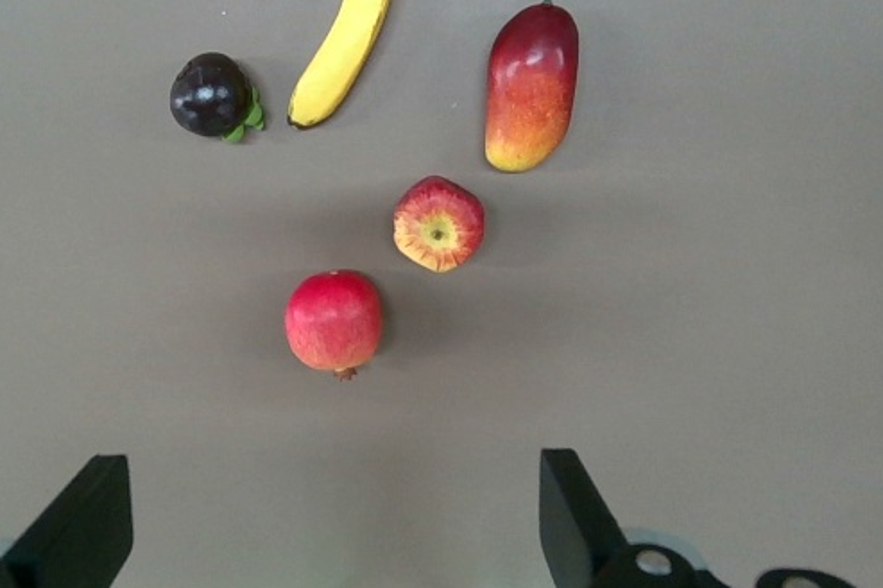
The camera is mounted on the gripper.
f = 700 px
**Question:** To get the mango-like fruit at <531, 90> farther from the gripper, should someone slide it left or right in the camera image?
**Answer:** Right.

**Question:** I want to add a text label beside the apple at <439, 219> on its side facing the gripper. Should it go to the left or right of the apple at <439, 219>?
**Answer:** Left.

